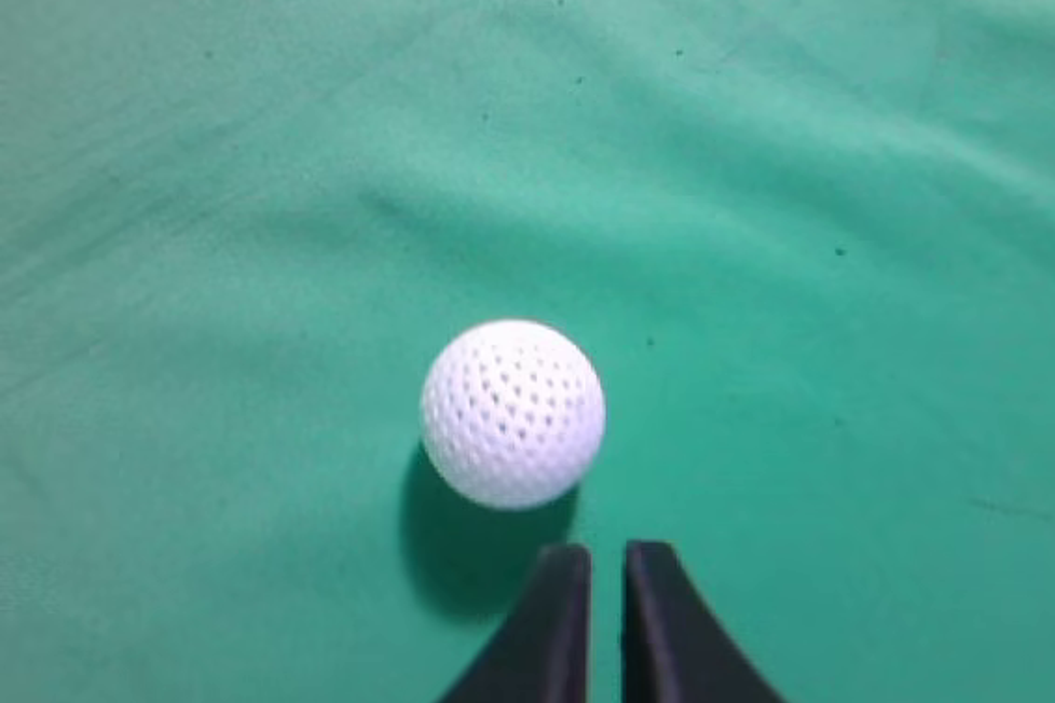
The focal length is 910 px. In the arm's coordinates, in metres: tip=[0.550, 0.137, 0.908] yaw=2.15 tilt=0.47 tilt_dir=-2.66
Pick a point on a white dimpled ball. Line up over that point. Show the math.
White dimpled ball: pixel (511, 394)
Where the gripper would land: (587, 544)
Error right in the image: about -0.016 m
Error up in the image: about 0.033 m
Image right, in the arm's axes = (cos(yaw), sin(yaw)) = (cos(2.15), sin(2.15)) = (-0.547, 0.837)
Image up, in the arm's axes = (-sin(yaw), cos(yaw)) = (-0.837, -0.547)
Move = error right * image right + error up * image up = -0.016 * (-0.547, 0.837) + 0.033 * (-0.837, -0.547) = (-0.019, -0.031) m
Goal = tip + move = (0.550, 0.137) + (-0.019, -0.031) = (0.531, 0.106) m
Length of the move = sqrt((-0.019)^2 + (-0.031)^2) = 0.036 m
Lined up already (within 0.02 m)? 0.036 >= 0.02, so no
